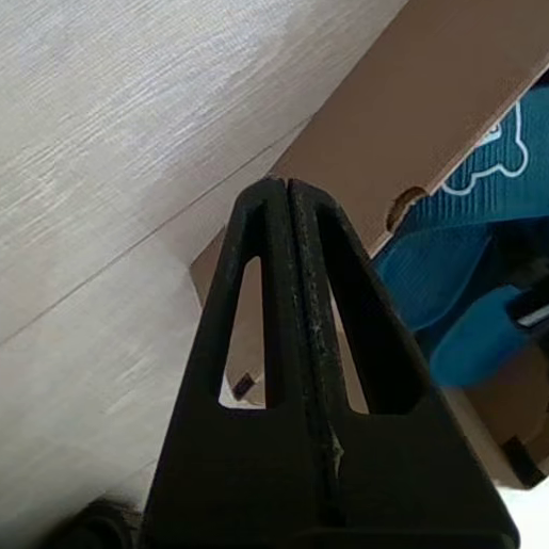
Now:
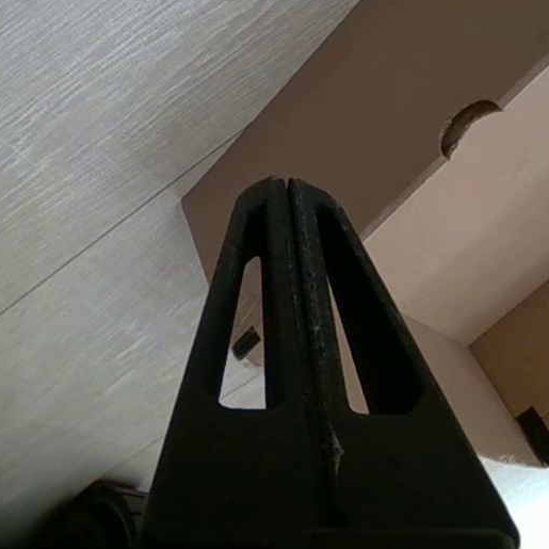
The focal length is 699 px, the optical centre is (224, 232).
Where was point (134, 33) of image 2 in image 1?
[148, 86]
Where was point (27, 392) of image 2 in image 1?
[37, 409]
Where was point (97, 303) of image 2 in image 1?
[105, 325]
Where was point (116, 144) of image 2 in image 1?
[128, 180]
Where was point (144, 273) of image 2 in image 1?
[148, 298]
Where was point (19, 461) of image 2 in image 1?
[25, 477]
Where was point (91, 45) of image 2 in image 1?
[111, 95]
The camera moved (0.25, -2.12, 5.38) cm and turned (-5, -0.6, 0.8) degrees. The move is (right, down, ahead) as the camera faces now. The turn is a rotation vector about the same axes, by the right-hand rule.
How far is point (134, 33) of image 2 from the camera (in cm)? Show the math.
Same point in image 1: (148, 86)
Lens distortion: small
Without the rotation = (148, 86) rotated by (5, 0.6, -0.8) degrees = (151, 22)
Disparity in x = 151 - 134 = 17 px
Pixels from centre = 151 - 224 = -73 px
Depth = (focal length × move right - pixels from centre × move ahead) / disparity = (699 × 0.25 - (-73) × 5.38) / 17 = (174.75 - (-392.74)) / 17 = 567.49 / 17 = 33.4 cm
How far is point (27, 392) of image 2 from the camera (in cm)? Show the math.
Same point in image 1: (37, 409)
Lens distortion: small
Without the rotation = (37, 409) rotated by (5, 0.6, -0.8) degrees = (50, 347)
Disparity in y = 347 - 392 = -45 px
Pixels from centre = 347 - 232 = 115 px
Depth = (focal length × move down - pixels from centre × move ahead) / disparity = (699 × (-2.12) - 115 × 5.38) / (-45) = (-1481.88 - 618.7) / (-45) = -2100.58 / (-45) = 46.7 cm
